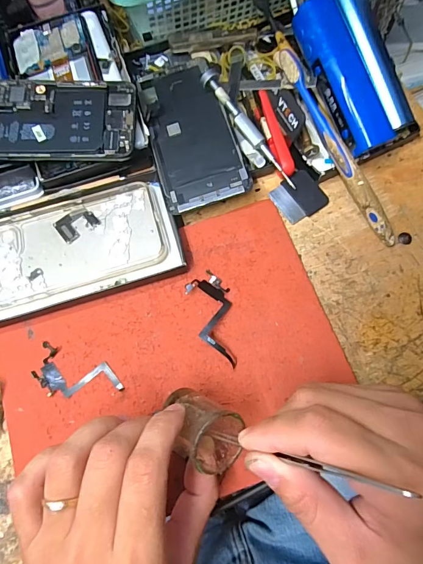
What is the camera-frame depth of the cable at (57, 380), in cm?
28.5
